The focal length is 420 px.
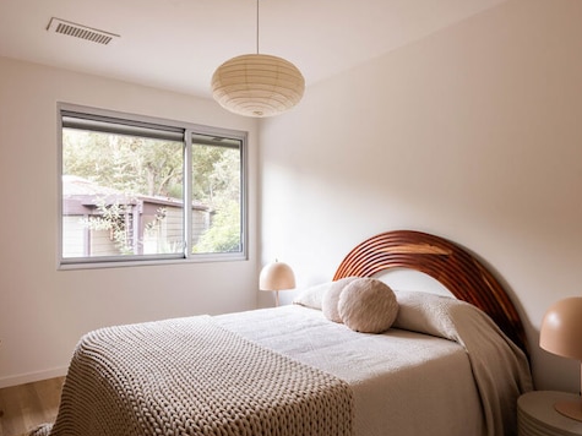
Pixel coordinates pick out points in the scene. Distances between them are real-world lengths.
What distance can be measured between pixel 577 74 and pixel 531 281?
1.09 m

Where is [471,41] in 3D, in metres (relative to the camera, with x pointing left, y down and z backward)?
(-1.08, -1.07, -2.72)

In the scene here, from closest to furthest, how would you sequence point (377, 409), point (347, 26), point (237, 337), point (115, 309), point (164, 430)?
point (164, 430) → point (377, 409) → point (237, 337) → point (347, 26) → point (115, 309)

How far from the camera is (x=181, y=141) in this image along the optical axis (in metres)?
4.02

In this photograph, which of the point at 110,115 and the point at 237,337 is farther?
the point at 110,115

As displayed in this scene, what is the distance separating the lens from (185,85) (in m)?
3.72

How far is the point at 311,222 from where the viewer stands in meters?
3.81

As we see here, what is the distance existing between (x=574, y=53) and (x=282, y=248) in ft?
8.63

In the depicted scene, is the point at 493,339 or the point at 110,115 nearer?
the point at 493,339

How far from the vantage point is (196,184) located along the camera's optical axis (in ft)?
13.5

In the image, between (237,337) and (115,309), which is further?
(115,309)

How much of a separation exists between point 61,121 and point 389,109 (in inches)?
102

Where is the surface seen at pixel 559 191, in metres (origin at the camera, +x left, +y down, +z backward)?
(-1.39, -0.13, -2.35)

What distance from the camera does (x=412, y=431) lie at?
5.98ft

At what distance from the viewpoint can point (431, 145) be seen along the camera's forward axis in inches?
115

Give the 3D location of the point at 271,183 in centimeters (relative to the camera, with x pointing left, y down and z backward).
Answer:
(21, -35, -429)

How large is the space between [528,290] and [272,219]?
238 centimetres

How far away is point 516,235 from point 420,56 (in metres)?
1.34

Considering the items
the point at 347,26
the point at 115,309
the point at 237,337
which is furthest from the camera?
the point at 115,309

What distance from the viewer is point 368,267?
3.23 metres

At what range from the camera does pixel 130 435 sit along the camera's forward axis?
1.45 meters

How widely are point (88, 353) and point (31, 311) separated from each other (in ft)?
4.76

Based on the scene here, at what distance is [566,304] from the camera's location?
1933 mm
